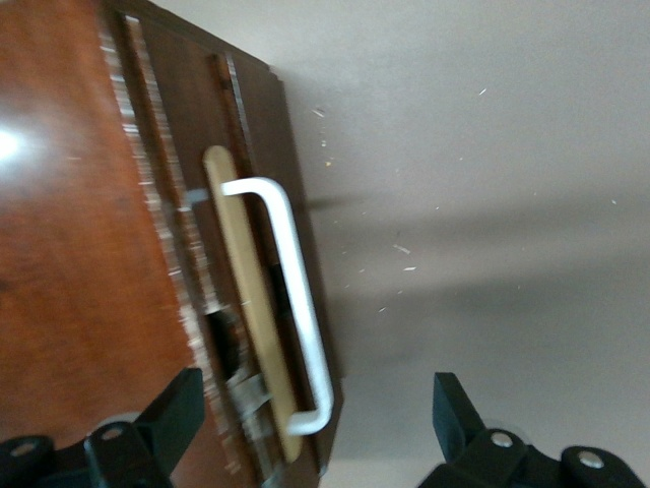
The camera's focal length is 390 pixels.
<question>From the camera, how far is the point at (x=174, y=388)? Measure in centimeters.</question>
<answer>13.5 cm</answer>
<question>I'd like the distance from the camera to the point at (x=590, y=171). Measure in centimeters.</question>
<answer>32.3 cm</answer>
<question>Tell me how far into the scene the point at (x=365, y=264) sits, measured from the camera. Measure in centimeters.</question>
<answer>37.9 cm</answer>
